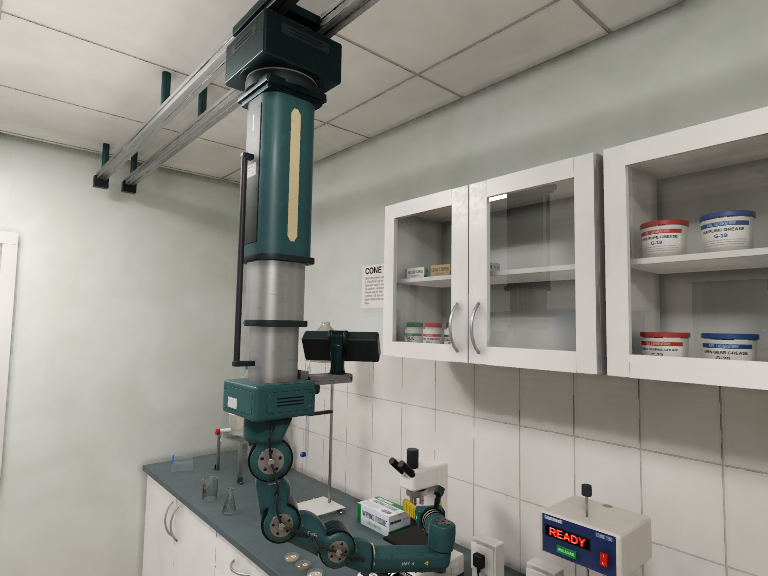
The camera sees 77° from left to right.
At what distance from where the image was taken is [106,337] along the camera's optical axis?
8.921 feet

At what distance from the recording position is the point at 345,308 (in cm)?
250.9

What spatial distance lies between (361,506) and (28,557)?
5.918ft

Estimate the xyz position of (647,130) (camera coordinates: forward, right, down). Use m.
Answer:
(1.438, 0.783, -0.468)

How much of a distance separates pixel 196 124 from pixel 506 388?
1.549 metres

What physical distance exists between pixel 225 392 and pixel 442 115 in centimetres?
147.2

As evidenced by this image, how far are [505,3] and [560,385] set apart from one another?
1182mm

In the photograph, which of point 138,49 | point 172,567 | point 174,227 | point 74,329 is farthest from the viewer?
point 174,227

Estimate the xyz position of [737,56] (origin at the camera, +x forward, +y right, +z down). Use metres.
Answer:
(1.279, 0.934, -0.611)

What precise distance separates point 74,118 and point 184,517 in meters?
1.957

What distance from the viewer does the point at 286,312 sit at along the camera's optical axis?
3.875 feet

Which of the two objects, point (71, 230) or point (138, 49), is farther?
point (71, 230)

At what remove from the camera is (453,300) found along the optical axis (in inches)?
60.51

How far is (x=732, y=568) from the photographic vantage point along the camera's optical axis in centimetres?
121.6

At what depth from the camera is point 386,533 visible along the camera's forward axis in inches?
75.29

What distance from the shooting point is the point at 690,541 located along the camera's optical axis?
1287 mm

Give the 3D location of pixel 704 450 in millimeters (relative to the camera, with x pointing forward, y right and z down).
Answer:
(1276, 844, 428)

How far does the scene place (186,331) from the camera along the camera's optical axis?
3010 mm

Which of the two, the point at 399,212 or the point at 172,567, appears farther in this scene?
the point at 172,567

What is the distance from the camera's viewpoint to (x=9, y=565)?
239.5 cm

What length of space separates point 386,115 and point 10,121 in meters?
1.796

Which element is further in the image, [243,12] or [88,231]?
[88,231]

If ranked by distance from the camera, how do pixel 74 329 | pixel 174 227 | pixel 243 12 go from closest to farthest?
pixel 243 12
pixel 74 329
pixel 174 227
